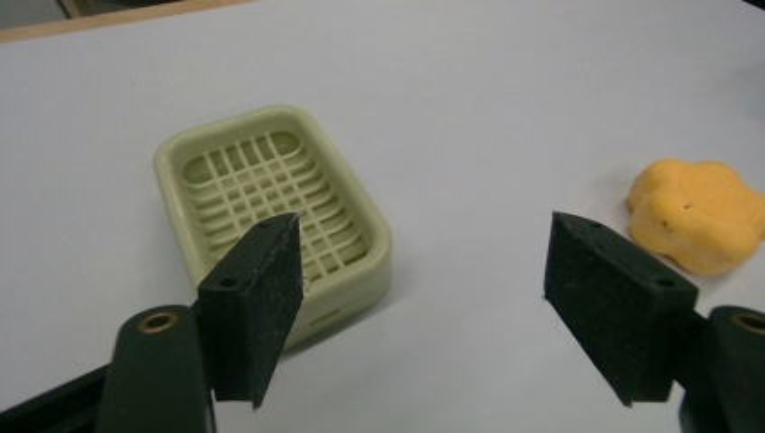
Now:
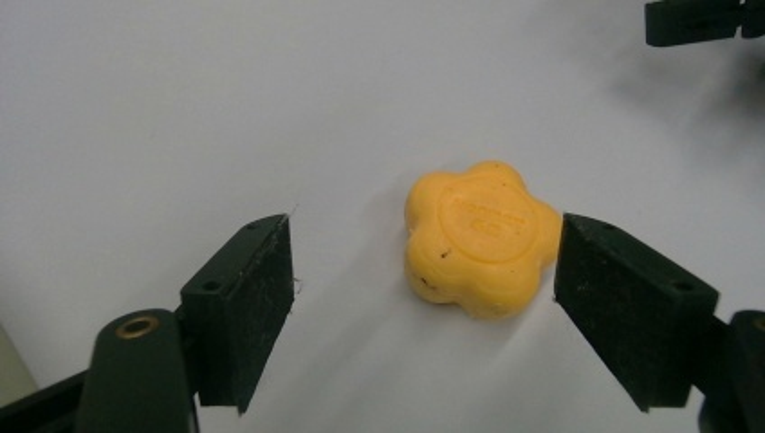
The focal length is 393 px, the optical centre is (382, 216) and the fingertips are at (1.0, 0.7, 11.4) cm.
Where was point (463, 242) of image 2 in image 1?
[701, 202]
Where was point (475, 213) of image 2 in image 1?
[707, 188]
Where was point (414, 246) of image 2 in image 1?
[657, 199]
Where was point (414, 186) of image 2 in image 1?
[650, 166]
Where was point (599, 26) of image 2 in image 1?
out of view
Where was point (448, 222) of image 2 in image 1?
[687, 188]
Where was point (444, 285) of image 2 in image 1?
[681, 230]
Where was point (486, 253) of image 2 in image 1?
[719, 213]
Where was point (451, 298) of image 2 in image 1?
[676, 246]
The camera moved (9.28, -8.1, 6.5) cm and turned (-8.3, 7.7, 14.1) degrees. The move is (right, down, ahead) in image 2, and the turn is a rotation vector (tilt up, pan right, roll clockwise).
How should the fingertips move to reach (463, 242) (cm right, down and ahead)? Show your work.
In image 1: (701, 202)
Lens distortion: small
Corrected for the turn = (701, 202) rotated by (8.3, -7.7, -14.1) degrees = (611, 82)
Parallax in y = 82 - 242 = -160 px
Pixels from centre = 82 - 216 = -134 px
Depth = (focal length * move down - pixels from centre * move ahead) / parallax = (393 * (-8.1) - (-134) * 6.5) / (-160) = (-3183.3 - (-871)) / (-160) = -2312.3 / (-160) = 14.5 cm
Right of the camera = (x - centre x) * depth / focal length = (463 - 382) * 14.5 / 393 = 3.0 cm
Down from the camera = (y - centre y) * depth / focal length = (242 - 216) * 14.5 / 393 = 1.0 cm
Offset = (right, down, depth) - fingertips = (3.0, 1.0, 14.5) - (1.0, 0.7, 11.4) = (2.0, 0.3, 3.1) cm
Between the fingers? no
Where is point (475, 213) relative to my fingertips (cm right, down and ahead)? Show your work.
In image 1: (707, 188)
Lens distortion: small
Corrected for the turn = (707, 188) rotated by (8.3, -7.7, -14.1) degrees = (614, 67)
Parallax in y = 67 - 213 = -146 px
Pixels from centre = 67 - 216 = -149 px
Depth = (focal length * move down - pixels from centre * move ahead) / parallax = (393 * (-8.1) - (-149) * 6.5) / (-146) = (-3183.3 - (-968.5)) / (-146) = -2214.8 / (-146) = 15.2 cm
Right of the camera = (x - centre x) * depth / focal length = (475 - 382) * 15.2 / 393 = 3.6 cm
Down from the camera = (y - centre y) * depth / focal length = (213 - 216) * 15.2 / 393 = -0.1 cm
Offset = (right, down, depth) - fingertips = (3.6, -0.1, 15.2) - (1.0, 0.7, 11.4) = (2.6, -0.8, 3.8) cm
Between the fingers? no
